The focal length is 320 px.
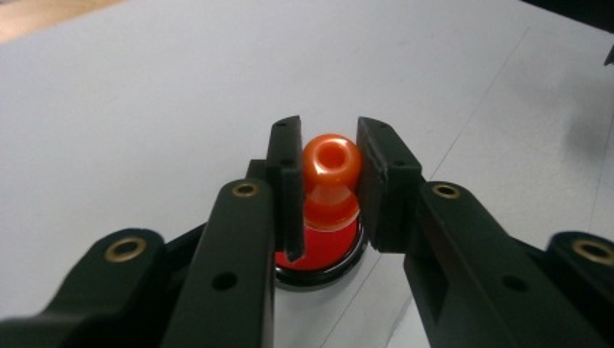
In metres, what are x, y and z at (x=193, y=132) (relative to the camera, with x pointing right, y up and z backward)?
(-0.071, 0.026, -0.196)

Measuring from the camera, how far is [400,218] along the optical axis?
0.271ft

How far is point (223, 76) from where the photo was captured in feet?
0.758

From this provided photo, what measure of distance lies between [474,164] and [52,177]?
25.1 centimetres

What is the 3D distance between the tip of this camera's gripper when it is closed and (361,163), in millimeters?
14

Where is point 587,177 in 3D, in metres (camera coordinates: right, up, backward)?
(0.192, -0.002, -0.214)

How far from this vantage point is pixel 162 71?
0.741ft

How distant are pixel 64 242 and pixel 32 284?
20 millimetres

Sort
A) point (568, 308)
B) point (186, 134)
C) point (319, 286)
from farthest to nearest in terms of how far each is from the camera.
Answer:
point (186, 134)
point (319, 286)
point (568, 308)

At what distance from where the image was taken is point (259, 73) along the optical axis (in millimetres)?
238

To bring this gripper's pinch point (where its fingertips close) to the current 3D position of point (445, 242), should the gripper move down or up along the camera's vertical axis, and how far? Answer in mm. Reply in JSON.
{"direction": "down", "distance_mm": 18}

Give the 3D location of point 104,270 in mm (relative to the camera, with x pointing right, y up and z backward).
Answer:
(-34, -16, -53)

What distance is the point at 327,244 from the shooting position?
15.1cm

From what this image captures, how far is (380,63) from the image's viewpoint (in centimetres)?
26.5

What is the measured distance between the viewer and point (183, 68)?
231 mm

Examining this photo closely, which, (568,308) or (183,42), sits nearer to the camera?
(568,308)

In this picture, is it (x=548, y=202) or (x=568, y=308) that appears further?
(x=548, y=202)

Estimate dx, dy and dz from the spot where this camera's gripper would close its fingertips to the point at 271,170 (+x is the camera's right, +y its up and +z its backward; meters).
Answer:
(-0.014, -0.004, 0.029)

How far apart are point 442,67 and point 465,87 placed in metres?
0.029

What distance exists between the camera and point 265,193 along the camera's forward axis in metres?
0.073

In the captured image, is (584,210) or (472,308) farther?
(584,210)

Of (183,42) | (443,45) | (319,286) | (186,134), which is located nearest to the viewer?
(319,286)

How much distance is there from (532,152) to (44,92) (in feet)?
1.093

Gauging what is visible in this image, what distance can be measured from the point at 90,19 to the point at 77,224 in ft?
0.615

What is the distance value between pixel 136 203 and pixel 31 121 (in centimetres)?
9.2

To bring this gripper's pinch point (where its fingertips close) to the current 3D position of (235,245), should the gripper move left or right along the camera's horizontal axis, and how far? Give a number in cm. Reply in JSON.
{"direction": "left", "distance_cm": 1.8}

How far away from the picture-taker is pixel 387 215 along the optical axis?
0.270 ft
